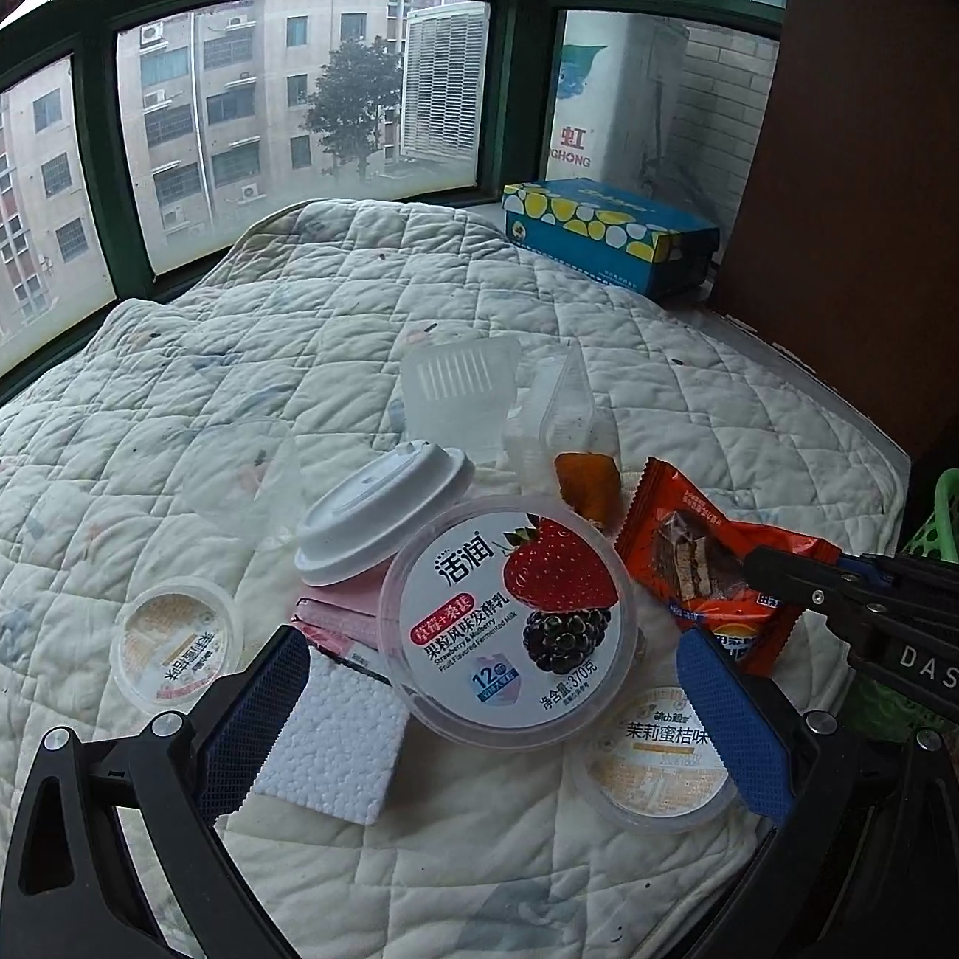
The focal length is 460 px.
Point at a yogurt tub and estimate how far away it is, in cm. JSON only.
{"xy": [507, 616], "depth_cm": 14.7}
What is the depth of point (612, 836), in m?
0.143
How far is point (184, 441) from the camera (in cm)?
27.0
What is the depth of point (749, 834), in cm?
13.3
